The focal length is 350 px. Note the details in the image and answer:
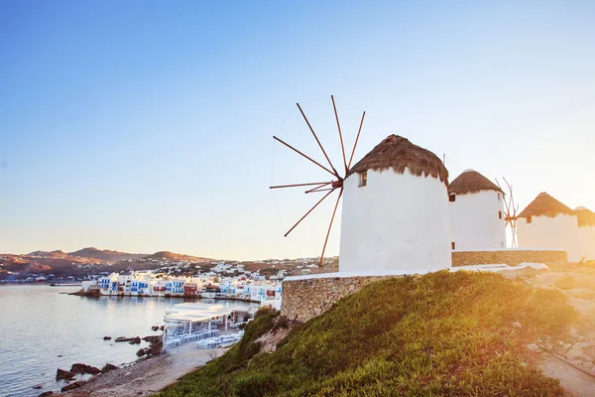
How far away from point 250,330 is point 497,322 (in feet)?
41.6

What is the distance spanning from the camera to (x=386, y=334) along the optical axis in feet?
23.6

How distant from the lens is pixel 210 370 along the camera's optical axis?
1543 centimetres

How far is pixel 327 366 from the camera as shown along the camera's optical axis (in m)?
7.05

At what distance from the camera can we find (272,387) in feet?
22.4

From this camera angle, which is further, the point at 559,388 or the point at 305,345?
the point at 305,345

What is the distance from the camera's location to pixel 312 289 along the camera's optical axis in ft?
43.1

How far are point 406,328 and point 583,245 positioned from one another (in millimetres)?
25364

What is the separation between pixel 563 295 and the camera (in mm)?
7152

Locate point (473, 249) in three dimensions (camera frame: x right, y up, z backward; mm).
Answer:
(10416, -3022, -20859)

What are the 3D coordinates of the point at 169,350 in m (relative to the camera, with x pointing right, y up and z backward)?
(-10.63, -12.60, -29.17)

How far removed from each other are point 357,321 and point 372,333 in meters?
0.86

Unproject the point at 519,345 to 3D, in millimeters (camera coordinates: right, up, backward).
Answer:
(3525, -2342, -5605)

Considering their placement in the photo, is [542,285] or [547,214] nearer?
[542,285]

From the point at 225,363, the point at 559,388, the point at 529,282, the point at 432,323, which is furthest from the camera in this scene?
the point at 225,363

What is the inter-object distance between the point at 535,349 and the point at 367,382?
269cm

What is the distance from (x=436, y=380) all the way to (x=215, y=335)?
111 feet

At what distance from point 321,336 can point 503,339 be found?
4.11 metres

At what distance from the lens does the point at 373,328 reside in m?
7.83

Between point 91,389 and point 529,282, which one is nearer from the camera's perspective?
point 529,282

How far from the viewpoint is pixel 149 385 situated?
60.8 feet

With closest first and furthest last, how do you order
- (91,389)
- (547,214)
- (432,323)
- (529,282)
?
(432,323), (529,282), (91,389), (547,214)

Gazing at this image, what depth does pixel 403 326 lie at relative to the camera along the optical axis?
7234 mm
